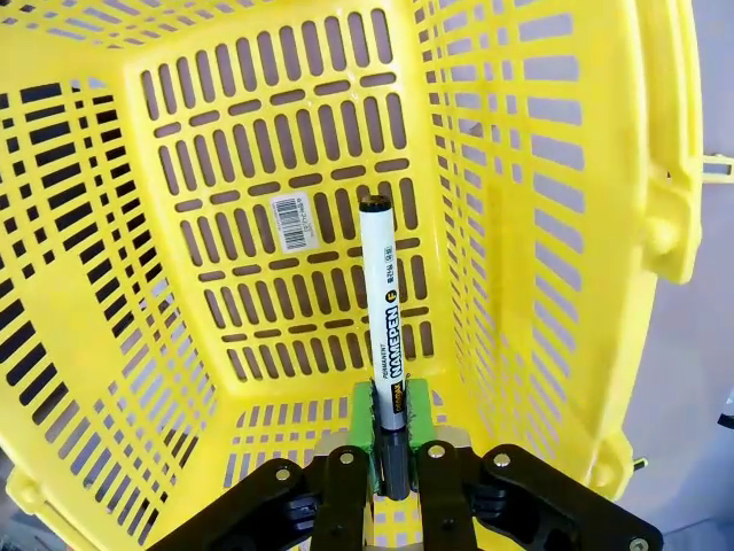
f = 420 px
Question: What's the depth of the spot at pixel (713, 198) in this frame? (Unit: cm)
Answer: I'd say 26.2 centimeters.

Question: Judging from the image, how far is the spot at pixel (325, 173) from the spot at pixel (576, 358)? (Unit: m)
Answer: I get 0.185 meters.

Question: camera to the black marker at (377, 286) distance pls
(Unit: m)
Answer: Close to 0.116 meters.

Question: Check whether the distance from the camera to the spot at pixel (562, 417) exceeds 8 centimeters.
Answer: Yes

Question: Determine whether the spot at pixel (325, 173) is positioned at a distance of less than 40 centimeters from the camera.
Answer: Yes

